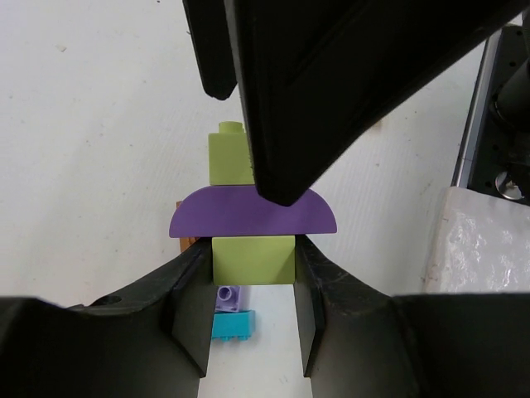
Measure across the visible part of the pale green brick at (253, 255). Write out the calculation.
Physical span ≈ 1.9 cm
Endpoints: (253, 236), (254, 284)
Span in pixels = √((254 - 253)² + (284 - 236)²) = 48 px
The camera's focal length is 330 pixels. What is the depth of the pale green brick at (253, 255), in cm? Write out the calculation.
Distance from the camera = focal length × physical span / span in pixels = 330 × 1.9 / 48 = 13.1 cm
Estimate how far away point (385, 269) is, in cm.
30.7
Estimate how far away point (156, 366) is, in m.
0.07
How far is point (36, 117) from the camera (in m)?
0.41
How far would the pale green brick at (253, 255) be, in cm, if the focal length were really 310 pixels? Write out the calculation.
Distance from the camera = focal length × physical span / span in pixels = 310 × 1.9 / 48 = 12.3 cm
